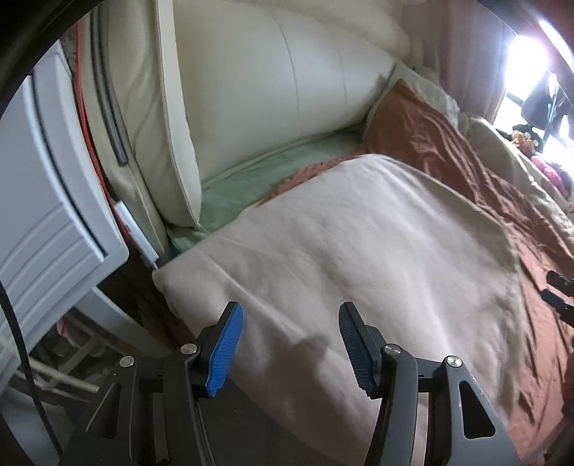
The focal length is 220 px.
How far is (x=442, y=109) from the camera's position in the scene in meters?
0.62

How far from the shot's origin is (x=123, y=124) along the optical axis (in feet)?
0.59

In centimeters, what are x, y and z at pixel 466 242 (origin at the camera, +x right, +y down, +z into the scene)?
(20.2, -0.7, 19.1)

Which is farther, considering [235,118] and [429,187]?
[235,118]

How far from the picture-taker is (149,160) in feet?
0.74

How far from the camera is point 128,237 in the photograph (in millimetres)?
243

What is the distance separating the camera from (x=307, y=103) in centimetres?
41.3

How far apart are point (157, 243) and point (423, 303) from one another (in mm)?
337

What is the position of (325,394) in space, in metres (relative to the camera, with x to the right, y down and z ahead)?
(0.020, 0.079, 0.100)

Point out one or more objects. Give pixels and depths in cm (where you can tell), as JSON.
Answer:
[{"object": "beige garment", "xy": [359, 251], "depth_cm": 16.5}, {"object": "cream padded headboard", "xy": [269, 82], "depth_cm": 31.9}, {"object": "white cabinet", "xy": [47, 201]}]

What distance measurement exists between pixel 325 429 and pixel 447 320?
0.12 meters

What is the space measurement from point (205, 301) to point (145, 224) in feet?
0.69

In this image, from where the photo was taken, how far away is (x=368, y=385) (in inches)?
2.57

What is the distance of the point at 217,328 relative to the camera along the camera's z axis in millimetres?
90

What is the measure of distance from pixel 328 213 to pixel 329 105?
42.8cm

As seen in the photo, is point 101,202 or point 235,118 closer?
point 101,202

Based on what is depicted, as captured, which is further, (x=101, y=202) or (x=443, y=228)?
(x=443, y=228)

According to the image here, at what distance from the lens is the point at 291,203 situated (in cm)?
19.9
